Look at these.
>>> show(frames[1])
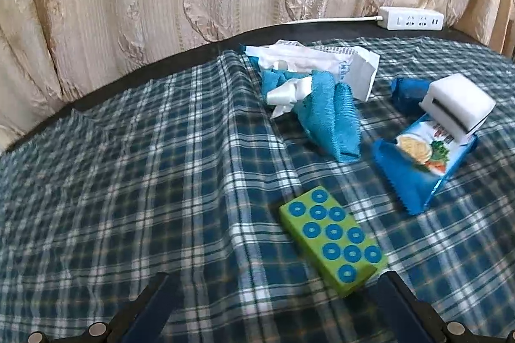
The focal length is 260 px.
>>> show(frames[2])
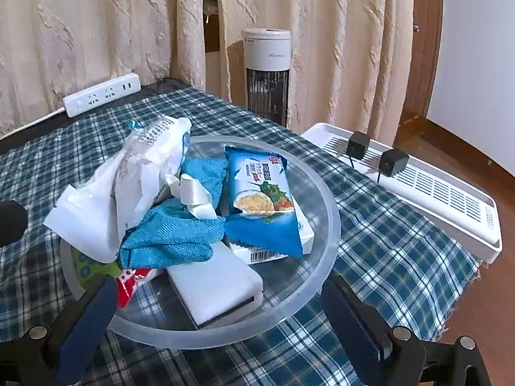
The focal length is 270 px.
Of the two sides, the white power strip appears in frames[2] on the left.
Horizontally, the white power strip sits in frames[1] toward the right.
